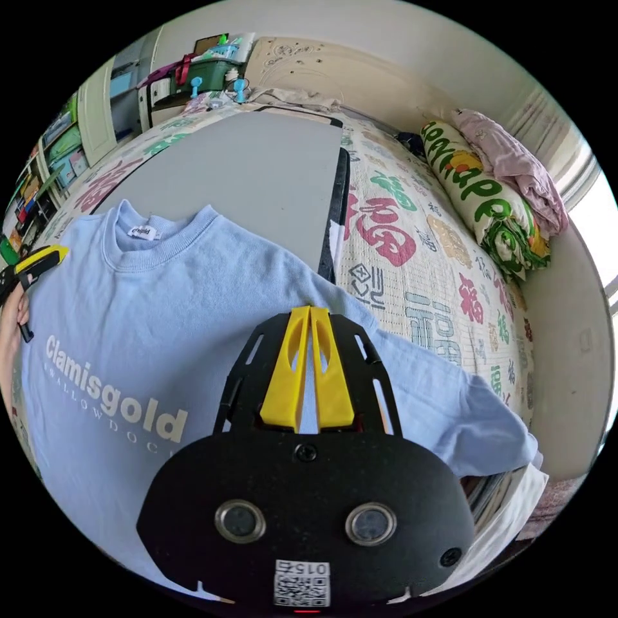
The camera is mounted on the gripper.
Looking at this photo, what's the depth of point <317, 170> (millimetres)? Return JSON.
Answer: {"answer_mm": 305}
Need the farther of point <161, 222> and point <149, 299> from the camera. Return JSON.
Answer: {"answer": "point <161, 222>"}
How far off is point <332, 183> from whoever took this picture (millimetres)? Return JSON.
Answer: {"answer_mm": 296}
